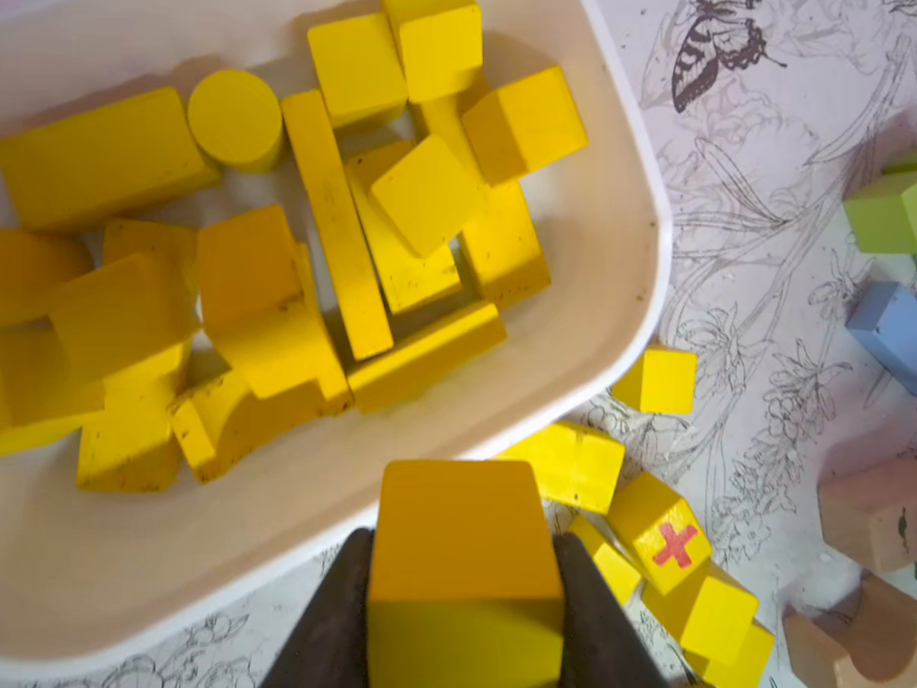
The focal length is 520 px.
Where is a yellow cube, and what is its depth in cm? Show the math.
Pixel: (432, 11)
Opposite edges: (396, 44), (481, 21)
Span in pixels = √((481 - 396)² + (44 - 21)²) = 88 px
Physical span ≈ 3.0 cm
Distance = focal length × physical span / span in pixels = 520 × 3.0 / 88 = 17.7 cm
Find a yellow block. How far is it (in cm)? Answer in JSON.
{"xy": [118, 158], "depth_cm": 16.9}
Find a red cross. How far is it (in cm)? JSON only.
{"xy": [674, 538], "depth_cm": 21.7}
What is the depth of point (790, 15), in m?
0.26
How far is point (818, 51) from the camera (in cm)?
26.6
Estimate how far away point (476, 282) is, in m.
0.21
